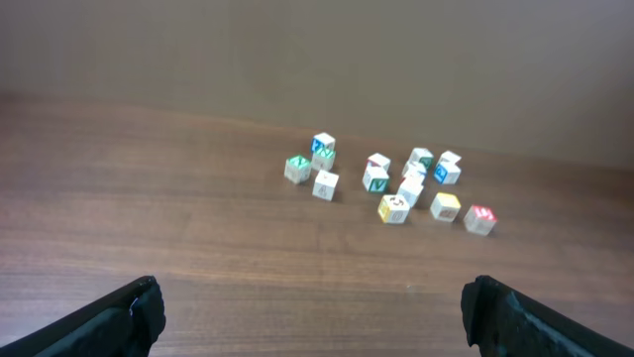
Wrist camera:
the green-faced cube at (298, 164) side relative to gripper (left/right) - left
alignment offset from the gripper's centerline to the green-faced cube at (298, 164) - left: 28 mm; down: 123 mm
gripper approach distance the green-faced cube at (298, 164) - 381 mm
